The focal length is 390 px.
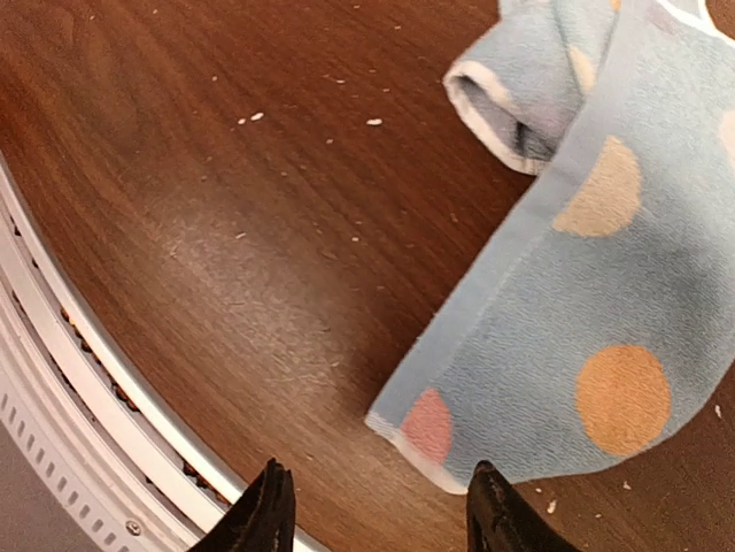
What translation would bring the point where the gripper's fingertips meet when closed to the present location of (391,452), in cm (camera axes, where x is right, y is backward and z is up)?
(0.6, -5.8, -1.9)

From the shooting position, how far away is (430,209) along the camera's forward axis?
0.484 ft

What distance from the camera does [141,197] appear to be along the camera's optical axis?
0.512ft

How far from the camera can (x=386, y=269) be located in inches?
5.86

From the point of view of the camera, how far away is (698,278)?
0.11 metres

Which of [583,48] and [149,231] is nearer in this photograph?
[583,48]

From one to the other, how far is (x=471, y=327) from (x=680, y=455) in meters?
0.14

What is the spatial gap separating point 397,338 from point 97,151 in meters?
0.17

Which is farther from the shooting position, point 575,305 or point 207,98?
point 207,98

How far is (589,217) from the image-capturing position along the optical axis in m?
0.12

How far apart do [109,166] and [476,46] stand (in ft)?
0.57

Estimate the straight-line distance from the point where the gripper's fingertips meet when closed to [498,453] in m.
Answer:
0.06

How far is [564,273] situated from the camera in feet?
0.43

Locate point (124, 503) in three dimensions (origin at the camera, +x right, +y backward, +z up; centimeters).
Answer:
(-13.5, -15.6, -12.5)

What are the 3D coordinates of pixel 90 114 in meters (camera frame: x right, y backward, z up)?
(-0.152, -0.158, 0.085)

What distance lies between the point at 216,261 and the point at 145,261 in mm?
38

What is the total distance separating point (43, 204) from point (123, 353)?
0.10m

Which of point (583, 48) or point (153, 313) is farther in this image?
point (153, 313)

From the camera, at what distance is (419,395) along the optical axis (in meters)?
0.14

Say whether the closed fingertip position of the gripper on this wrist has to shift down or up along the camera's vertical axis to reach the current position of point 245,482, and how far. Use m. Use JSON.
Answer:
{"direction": "down", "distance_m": 0.041}

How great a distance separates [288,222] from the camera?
15.1cm

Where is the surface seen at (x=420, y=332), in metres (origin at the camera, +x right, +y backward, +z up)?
(0.018, -0.148, -0.023)

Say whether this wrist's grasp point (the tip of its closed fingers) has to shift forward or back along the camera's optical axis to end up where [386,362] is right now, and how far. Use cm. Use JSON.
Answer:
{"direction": "forward", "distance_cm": 5.7}

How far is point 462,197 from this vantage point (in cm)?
14.6

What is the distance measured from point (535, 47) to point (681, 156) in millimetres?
67
